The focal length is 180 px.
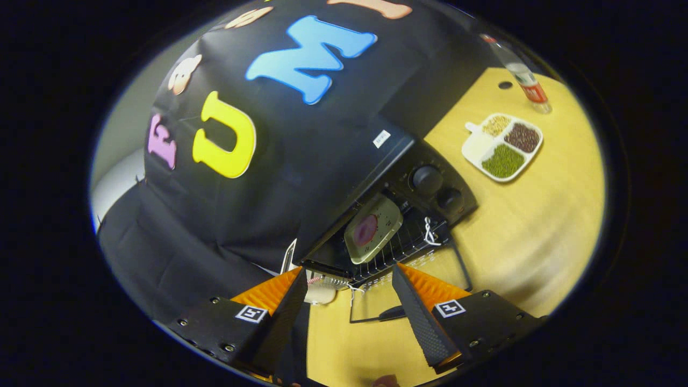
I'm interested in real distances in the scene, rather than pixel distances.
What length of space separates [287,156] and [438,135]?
46.7 centimetres

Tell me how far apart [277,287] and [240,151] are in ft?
1.794

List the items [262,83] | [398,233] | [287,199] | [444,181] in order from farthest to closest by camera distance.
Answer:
[287,199] → [262,83] → [398,233] → [444,181]

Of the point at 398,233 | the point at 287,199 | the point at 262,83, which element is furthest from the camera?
the point at 287,199

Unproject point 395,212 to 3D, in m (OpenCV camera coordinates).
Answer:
(0.093, 0.030, 0.308)

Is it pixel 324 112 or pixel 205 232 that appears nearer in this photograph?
pixel 324 112

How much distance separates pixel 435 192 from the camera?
0.204 metres

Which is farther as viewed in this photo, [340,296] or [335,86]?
[340,296]

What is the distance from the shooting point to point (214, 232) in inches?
25.50

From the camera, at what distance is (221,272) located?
0.717 meters

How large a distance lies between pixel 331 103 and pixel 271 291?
18.68 inches

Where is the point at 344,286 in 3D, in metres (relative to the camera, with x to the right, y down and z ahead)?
(-0.003, 0.269, 0.402)

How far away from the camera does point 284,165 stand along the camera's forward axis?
0.537 metres

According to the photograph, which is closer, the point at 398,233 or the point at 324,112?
the point at 398,233

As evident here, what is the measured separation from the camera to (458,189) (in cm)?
20.1

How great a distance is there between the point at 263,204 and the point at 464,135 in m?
0.709

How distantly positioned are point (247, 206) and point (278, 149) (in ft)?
1.014

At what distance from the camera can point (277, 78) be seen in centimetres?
33.9

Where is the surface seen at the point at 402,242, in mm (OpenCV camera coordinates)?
(96, 85, 267)

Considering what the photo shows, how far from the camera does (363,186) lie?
20.8 cm

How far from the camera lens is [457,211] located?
0.694ft

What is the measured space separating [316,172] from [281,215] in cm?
25.5

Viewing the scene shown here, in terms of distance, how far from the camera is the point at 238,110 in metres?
0.392
